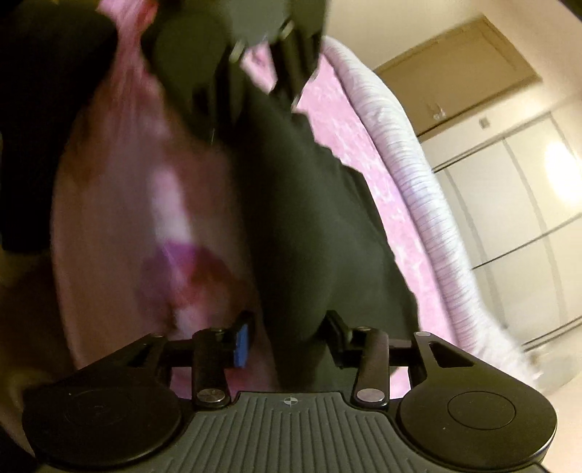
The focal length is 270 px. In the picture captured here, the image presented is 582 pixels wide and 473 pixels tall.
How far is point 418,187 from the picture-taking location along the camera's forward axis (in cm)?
77.2

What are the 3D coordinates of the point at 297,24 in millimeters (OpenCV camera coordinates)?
(1, -136, 120)

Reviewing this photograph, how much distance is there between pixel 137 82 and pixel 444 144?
6.882 ft

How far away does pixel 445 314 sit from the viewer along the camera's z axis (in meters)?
0.721

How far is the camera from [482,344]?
2.252 feet

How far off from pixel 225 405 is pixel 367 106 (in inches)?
38.83

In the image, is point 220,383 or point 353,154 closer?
point 220,383

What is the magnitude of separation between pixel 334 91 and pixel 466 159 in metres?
1.442

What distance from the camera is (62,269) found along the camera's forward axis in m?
0.092

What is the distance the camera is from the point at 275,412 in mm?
52

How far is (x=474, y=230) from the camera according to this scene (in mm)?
1609

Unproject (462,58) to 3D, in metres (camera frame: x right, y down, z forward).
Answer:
(1.370, -1.581, 1.475)

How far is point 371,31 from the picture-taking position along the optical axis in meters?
1.499

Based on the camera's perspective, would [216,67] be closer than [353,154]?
Yes

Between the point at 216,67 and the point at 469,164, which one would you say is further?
the point at 469,164

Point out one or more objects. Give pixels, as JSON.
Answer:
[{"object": "garment", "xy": [309, 218]}]

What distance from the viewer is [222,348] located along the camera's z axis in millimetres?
84

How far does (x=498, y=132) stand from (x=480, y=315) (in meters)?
1.596
